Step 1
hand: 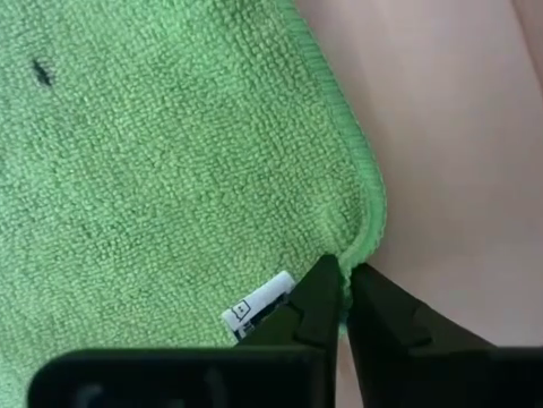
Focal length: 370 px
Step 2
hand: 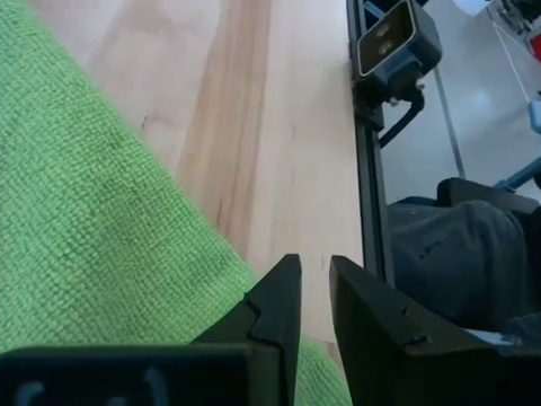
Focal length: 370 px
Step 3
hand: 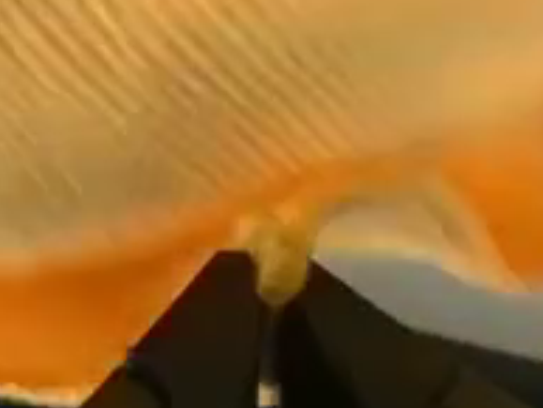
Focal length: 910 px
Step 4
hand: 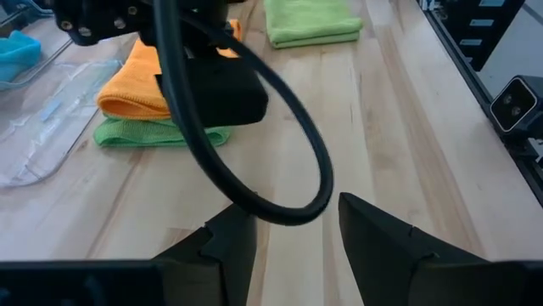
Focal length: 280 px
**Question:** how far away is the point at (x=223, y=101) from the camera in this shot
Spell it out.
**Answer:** Sixteen centimetres.

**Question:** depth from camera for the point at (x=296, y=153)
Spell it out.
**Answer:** Twenty-eight centimetres.

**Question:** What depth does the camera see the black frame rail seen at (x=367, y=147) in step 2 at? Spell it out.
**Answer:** Twenty-two centimetres.

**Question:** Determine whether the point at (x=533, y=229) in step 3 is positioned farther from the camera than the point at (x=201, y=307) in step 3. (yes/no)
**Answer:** Yes.

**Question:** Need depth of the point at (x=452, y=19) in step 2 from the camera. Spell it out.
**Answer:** Three hundred thirty-eight centimetres.

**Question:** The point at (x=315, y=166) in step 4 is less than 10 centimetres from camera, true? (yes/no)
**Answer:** No.

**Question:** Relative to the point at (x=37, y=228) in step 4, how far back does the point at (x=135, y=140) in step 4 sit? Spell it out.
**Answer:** Five centimetres.

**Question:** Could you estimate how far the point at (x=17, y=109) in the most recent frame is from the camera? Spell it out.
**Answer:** Thirty-four centimetres.

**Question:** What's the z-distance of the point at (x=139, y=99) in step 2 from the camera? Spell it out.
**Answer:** Fifteen centimetres.

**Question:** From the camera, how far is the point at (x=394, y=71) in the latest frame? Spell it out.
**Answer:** Thirty-seven centimetres.

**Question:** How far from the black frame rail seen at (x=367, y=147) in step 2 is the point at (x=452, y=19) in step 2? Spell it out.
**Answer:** Three hundred ninety-five centimetres.

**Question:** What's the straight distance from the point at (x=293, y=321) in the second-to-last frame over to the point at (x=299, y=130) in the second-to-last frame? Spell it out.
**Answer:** Five centimetres.

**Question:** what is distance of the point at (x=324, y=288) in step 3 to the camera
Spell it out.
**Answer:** Ten centimetres.

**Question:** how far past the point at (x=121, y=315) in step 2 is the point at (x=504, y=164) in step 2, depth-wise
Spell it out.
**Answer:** Two hundred forty-two centimetres.

